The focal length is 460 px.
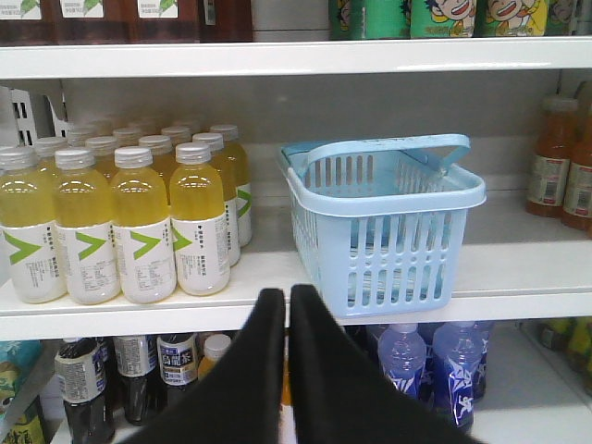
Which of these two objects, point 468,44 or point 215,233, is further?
point 215,233

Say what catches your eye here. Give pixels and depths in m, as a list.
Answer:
- basket (388,251): 0.477 m

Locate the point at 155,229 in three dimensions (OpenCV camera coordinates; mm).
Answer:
(-146, 29, 524)

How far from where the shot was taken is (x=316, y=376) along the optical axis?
76mm

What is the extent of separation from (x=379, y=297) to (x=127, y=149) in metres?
0.326

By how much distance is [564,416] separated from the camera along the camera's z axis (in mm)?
752

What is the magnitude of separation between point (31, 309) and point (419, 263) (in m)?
0.453

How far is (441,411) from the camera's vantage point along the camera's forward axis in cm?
71.5

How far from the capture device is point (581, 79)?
2.680 ft

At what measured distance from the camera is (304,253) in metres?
0.586

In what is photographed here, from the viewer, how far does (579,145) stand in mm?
717

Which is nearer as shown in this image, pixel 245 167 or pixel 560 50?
pixel 560 50

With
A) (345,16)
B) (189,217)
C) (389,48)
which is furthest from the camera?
(345,16)

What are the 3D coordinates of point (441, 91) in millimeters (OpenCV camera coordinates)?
(282, -203, 821)

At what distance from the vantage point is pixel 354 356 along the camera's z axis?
3.26 inches

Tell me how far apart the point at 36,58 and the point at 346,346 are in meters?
0.462

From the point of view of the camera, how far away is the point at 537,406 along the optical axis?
0.776 metres

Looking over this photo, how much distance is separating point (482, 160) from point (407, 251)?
1.546 ft
